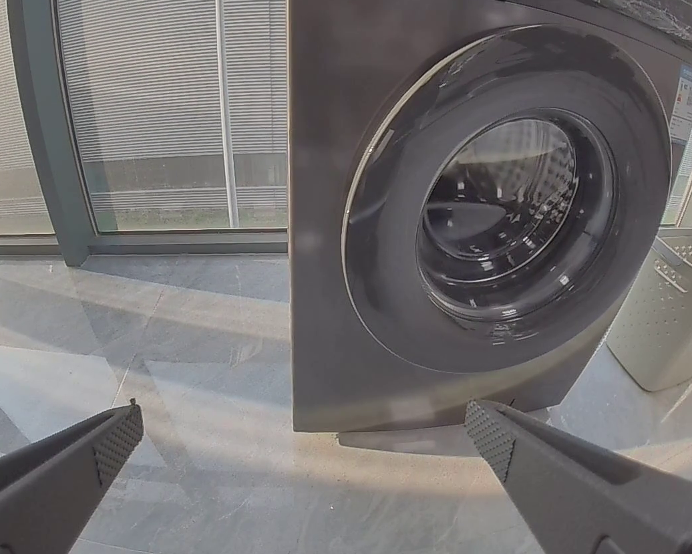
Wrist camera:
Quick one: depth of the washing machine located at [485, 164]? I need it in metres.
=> about 0.408 m
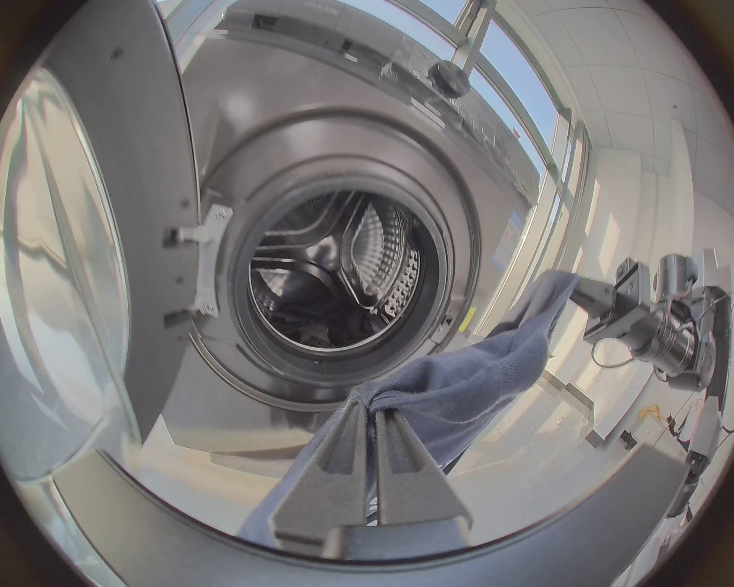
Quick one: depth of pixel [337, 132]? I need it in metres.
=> about 0.177 m
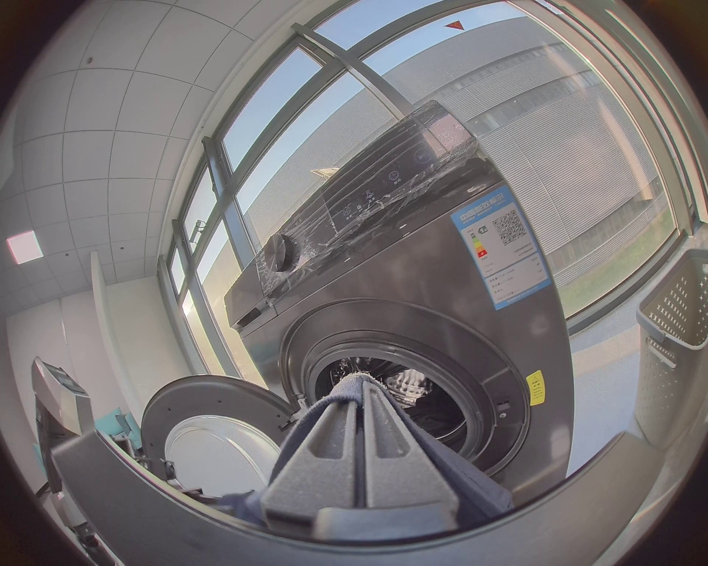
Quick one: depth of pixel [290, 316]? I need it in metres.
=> about 0.319 m
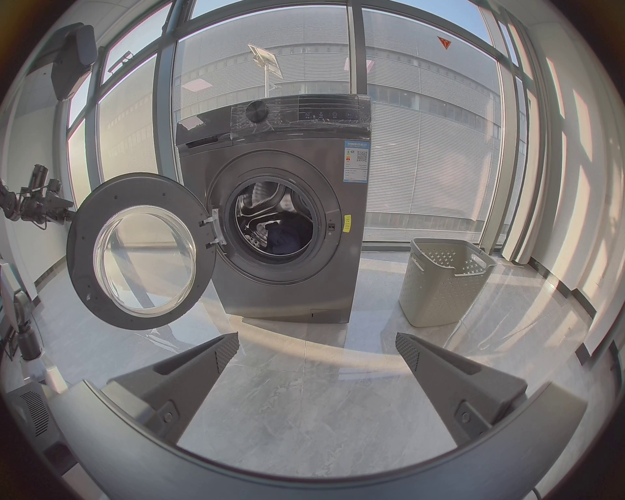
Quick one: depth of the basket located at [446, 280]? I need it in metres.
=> about 0.528 m
